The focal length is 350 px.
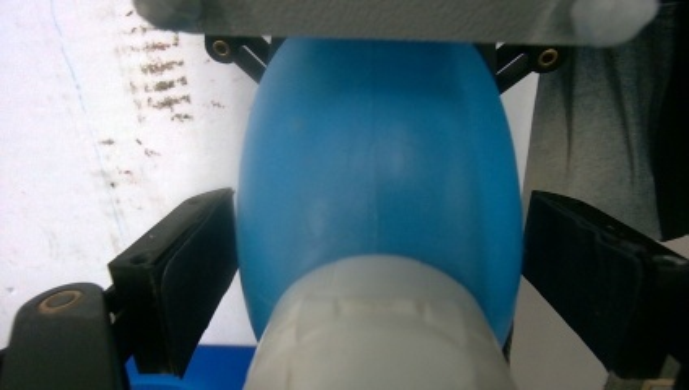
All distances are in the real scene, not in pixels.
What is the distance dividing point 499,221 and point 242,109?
19.9 centimetres

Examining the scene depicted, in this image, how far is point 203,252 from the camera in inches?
3.22

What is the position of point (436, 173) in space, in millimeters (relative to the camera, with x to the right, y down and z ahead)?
(18, -4, 69)

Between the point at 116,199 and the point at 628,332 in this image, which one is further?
the point at 116,199

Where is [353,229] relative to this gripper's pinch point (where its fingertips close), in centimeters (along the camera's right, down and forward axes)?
(-0.8, -0.1, -4.5)

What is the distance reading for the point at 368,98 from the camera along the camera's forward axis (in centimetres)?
7.0

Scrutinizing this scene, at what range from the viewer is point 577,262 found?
0.077 metres

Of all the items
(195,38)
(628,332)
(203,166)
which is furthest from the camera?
(203,166)

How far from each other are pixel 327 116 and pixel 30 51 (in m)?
0.268

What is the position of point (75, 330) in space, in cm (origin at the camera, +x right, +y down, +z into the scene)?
(-4.3, 2.1, 5.5)

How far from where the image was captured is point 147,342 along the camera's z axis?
0.070m

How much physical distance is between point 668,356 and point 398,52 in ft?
0.256

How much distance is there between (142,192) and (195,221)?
211 millimetres

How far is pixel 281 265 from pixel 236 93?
18.6 cm

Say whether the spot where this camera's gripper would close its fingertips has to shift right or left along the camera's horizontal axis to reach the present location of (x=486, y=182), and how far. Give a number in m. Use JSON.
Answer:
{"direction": "right", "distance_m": 0.019}

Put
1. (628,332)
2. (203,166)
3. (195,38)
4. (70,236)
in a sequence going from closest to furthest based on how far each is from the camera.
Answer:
(628,332) → (195,38) → (203,166) → (70,236)

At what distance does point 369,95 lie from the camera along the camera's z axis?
70 millimetres

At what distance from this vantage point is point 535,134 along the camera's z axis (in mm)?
353

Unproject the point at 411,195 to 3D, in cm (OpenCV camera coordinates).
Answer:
(1.3, 0.0, 6.9)

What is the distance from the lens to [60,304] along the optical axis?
0.061 m

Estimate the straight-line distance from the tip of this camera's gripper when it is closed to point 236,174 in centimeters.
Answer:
16.2

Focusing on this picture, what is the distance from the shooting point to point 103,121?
0.241 meters

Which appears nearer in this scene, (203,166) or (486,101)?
(486,101)

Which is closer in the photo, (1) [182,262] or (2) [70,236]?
(1) [182,262]

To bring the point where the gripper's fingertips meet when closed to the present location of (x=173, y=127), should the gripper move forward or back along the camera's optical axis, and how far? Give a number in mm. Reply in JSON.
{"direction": "forward", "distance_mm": 126}

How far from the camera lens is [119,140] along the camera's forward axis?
9.65 inches

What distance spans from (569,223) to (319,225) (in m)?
0.057
